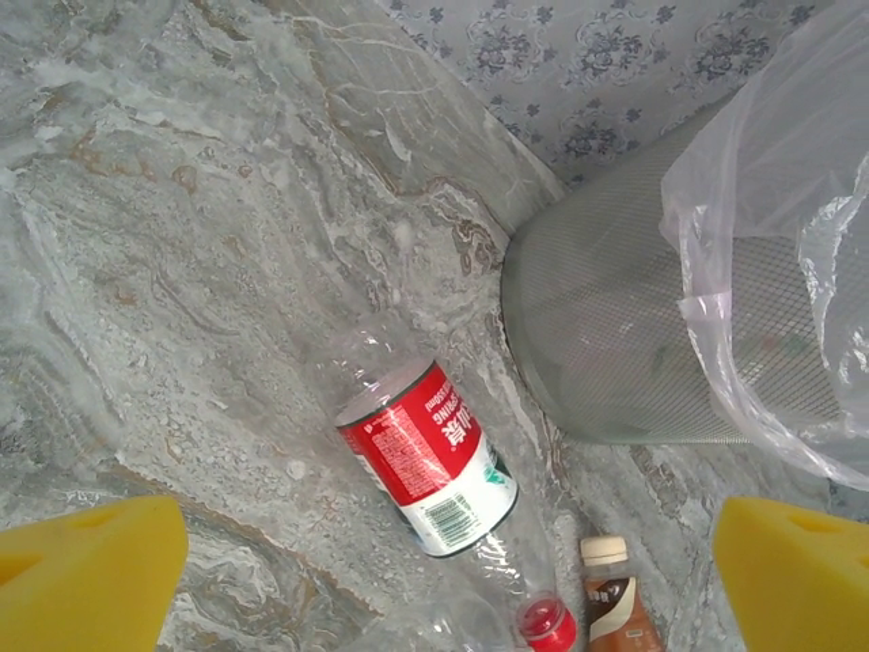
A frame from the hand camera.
> Scanning the picture left to right like English text, which would you reach first, the loose liner at 781,231 or the red-label bottle at 428,455?
the red-label bottle
> If each object's y is its pixel distance from the top edge of the image, which is farther from zero, the red-label bottle at 428,455 or the loose liner at 781,231?
the red-label bottle
> If the gripper pulled the loose liner at 781,231 sideways toward itself, which way would the loose liner at 781,231 slide, left or right, from the camera's view?
left
> A curtain is lowered over the photo from its top edge. Which of the red-label bottle at 428,455 or the loose liner at 781,231 gets covered first?
the loose liner
